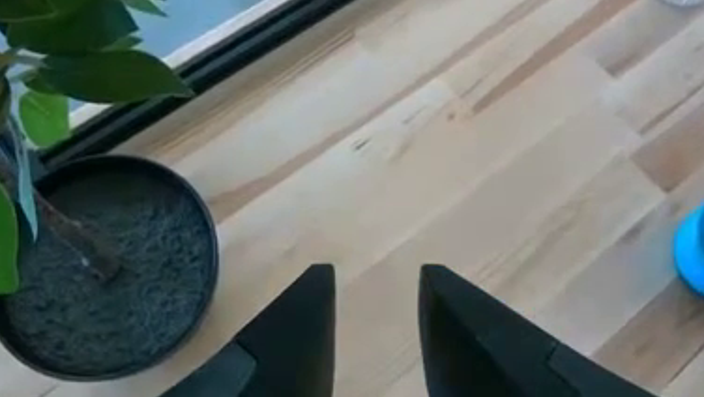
Does reaching the plant pot located at [102, 263] mean moving the hand left or right? left
In gripper-forward terms, how far away is the plant pot located at [102, 263] from the tips? Round it. 18cm
